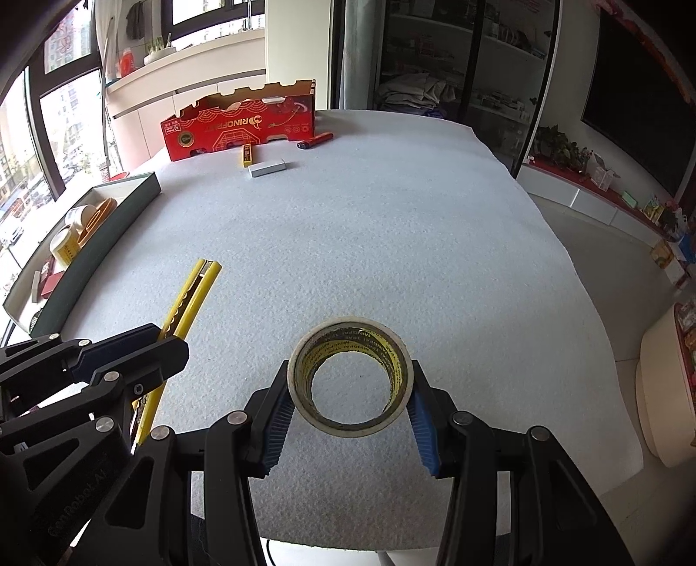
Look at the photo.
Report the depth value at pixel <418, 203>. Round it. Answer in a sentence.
From the viewpoint of this photo, pixel <418, 203> is 11 inches away.
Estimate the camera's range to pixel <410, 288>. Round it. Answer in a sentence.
Relative to the camera, pixel <410, 288> sits at a depth of 8 inches.
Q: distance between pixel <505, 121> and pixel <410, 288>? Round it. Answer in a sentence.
The distance separating pixel <505, 121> and pixel <410, 288> is roughly 62 inches.
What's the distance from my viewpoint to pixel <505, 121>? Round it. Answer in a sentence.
Relative to the camera, pixel <505, 121> sits at a depth of 43 inches.
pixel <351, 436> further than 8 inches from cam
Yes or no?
No
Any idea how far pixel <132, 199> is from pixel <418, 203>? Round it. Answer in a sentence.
In the real scene, pixel <132, 199> and pixel <418, 203> are separated by 15 inches, point to point.
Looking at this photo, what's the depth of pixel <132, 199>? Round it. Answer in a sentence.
Pixel <132, 199> lies at roughly 10 inches from the camera.
